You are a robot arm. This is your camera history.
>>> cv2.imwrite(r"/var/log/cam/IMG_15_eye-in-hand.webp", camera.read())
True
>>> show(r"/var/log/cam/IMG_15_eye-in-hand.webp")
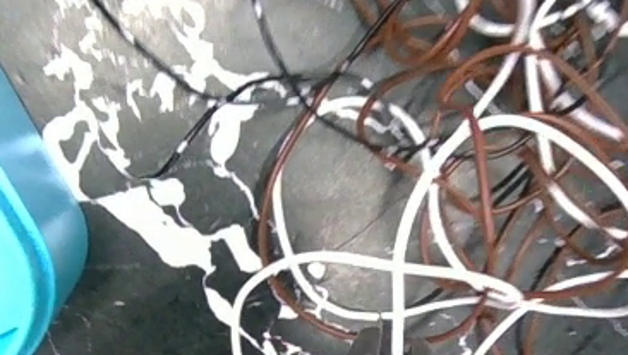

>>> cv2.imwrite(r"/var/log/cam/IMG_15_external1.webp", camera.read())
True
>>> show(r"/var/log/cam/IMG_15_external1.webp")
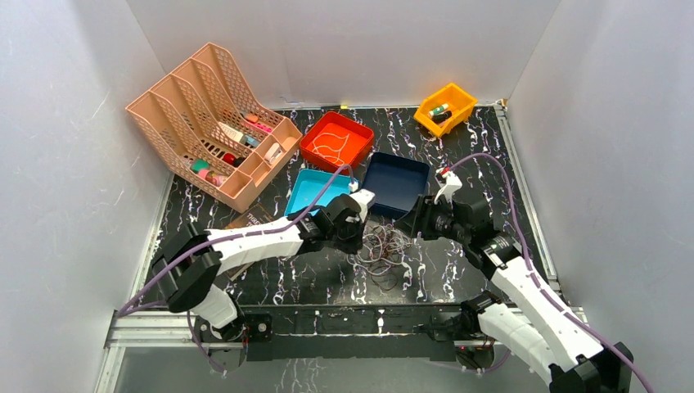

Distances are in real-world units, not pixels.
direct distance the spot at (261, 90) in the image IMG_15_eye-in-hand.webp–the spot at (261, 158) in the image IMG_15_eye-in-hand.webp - 1.7 cm
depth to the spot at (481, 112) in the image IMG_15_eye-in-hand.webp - 20.3 cm
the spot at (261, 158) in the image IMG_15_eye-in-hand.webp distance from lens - 19.6 cm
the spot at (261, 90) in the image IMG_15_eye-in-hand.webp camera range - 19.4 cm
